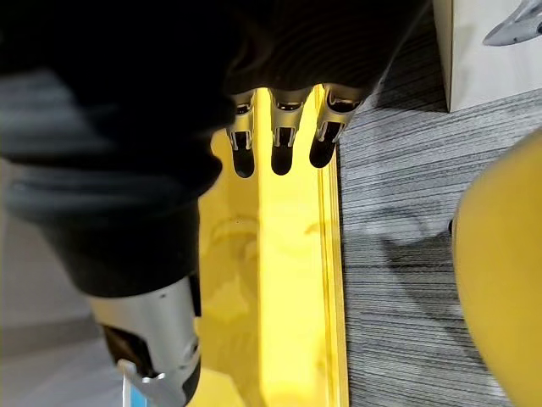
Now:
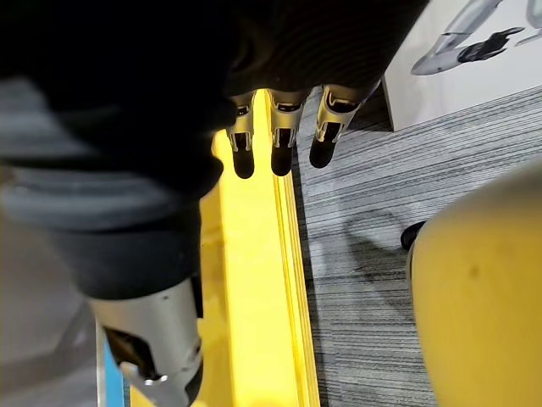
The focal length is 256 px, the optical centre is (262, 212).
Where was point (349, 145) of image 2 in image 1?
[397, 126]
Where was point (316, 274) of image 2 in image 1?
[349, 261]
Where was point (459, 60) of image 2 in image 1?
[539, 31]
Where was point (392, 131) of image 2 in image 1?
[447, 112]
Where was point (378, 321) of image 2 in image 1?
[414, 314]
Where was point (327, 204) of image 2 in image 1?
[367, 189]
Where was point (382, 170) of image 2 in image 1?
[433, 154]
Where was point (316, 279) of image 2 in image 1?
[348, 266]
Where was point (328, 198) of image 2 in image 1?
[368, 183]
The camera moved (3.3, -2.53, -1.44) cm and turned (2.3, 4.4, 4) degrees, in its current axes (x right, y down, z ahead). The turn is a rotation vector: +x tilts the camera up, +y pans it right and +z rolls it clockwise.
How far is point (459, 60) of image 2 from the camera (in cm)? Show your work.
Match in image 1: (539, 31)
Lens distortion: too large to triangulate
Depth ≈ 38.3 cm
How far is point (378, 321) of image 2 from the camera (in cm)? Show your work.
Match in image 1: (414, 314)
Lens distortion: small
Corrected for the turn = (414, 314) rotated by (-2.3, -4.4, -4) degrees = (397, 311)
Shift in x = 397 − 378 = 19 px
Pixels from centre = 397 − 262 = 135 px
Depth = (focal length × move right − pixels from centre × move ahead) ÷ shift = (256 × 3.3 − 135 × (-1.44)) ÷ 19 = (844.8 − (-194.4)) ÷ 19 = 1039.2 ÷ 19 = 54.7 cm
